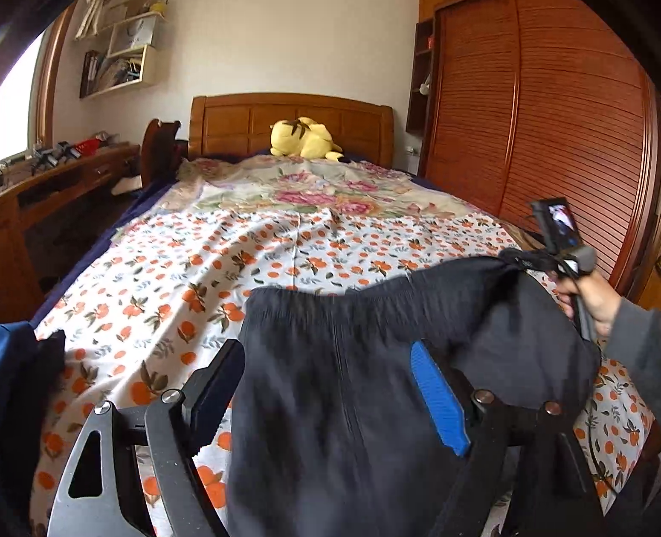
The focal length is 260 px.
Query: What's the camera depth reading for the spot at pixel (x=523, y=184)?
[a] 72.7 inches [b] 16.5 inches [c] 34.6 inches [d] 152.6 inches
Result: c
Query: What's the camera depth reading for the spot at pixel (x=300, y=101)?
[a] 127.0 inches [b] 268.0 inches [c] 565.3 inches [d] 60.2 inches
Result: d
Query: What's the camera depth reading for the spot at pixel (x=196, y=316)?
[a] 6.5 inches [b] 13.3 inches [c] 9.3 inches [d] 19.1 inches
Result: b
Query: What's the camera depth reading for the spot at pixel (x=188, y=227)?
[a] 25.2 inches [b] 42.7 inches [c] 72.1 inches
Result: a
